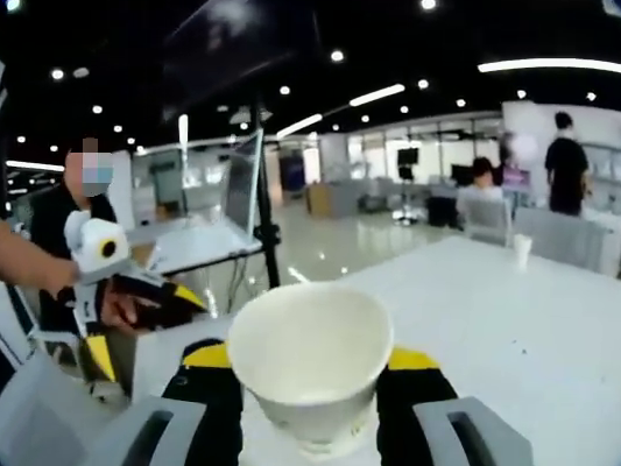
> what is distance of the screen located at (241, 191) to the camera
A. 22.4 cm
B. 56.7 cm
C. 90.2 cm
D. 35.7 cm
B
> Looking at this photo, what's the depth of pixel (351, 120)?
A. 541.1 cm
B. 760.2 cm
A
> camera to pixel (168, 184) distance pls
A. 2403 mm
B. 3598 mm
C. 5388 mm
C
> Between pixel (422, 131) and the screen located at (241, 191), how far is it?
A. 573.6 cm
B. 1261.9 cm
A
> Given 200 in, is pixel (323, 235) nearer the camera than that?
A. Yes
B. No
A
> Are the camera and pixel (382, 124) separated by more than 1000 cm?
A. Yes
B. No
B
